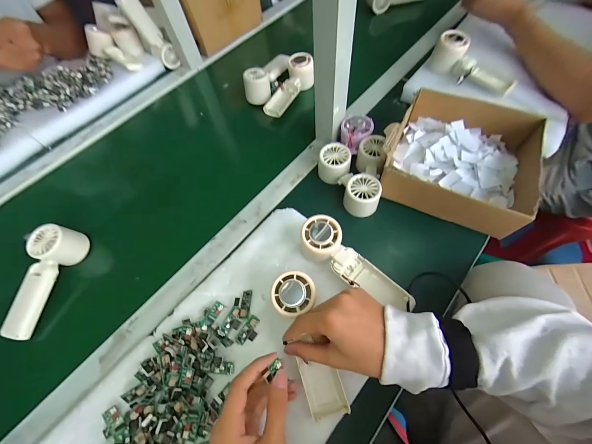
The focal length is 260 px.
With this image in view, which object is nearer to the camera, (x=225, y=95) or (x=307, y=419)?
(x=307, y=419)

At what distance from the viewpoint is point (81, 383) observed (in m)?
0.344

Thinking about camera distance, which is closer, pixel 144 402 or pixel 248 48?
pixel 144 402

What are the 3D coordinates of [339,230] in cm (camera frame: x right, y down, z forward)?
(5.9, 1.1, 35.2)

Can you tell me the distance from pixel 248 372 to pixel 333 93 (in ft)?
1.291

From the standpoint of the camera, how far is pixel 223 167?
0.895m

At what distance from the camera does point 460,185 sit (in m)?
0.407

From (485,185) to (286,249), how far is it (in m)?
0.328

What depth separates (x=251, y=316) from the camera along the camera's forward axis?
1.157 ft

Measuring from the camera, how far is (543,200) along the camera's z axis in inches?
26.80

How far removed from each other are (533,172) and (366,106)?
31.2cm

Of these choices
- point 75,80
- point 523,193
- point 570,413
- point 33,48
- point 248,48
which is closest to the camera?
point 570,413

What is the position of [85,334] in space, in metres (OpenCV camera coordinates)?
(-0.356, 0.191, 0.440)

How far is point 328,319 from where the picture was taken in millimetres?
257

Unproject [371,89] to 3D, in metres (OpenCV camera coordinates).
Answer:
(0.163, -0.287, 0.564)

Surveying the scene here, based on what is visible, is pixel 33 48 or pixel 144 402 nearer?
pixel 144 402

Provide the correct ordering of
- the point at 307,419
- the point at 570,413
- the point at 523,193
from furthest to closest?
the point at 523,193 > the point at 307,419 > the point at 570,413

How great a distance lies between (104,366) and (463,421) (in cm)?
48.0

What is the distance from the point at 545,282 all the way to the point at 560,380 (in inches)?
4.98

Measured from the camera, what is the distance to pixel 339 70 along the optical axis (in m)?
0.374

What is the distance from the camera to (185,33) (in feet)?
1.973

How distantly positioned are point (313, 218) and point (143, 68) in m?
0.580

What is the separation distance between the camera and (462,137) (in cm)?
43.3
